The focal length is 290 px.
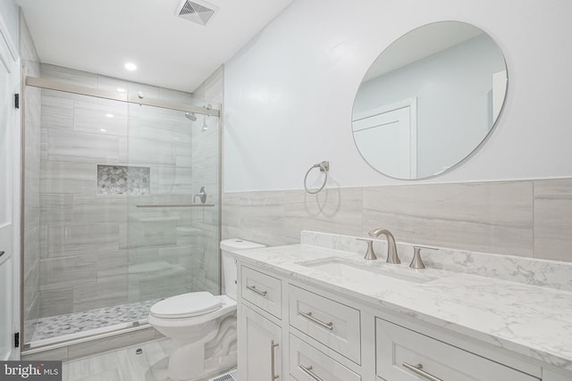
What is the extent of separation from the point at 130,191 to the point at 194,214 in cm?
61

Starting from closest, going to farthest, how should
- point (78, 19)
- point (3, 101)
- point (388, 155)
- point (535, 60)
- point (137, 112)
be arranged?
point (535, 60), point (388, 155), point (3, 101), point (78, 19), point (137, 112)

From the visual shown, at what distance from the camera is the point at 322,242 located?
167cm

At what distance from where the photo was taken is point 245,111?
8.30 ft

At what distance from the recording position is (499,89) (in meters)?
1.02

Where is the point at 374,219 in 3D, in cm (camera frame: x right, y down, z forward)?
(43, 14, 142)

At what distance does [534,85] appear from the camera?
94 centimetres

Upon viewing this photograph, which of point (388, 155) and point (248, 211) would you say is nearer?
point (388, 155)

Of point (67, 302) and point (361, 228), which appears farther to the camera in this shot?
point (67, 302)

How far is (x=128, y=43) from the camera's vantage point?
252 cm

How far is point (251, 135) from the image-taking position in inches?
96.0

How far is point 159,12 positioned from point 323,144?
5.19 feet

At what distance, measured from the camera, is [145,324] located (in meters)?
2.43

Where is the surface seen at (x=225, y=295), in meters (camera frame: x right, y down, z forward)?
(-0.47, 0.82, 2.27)

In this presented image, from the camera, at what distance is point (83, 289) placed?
9.48 ft

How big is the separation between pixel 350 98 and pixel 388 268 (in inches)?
34.8

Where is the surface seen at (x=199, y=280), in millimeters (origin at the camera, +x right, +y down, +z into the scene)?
(-841, 880, 2844)

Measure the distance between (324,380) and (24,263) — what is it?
7.64 ft

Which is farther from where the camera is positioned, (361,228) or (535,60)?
(361,228)

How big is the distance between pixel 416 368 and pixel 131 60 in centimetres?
326

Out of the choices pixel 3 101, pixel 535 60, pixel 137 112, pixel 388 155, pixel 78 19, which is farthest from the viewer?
pixel 137 112

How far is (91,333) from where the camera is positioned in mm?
2264

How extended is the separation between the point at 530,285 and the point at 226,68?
282cm
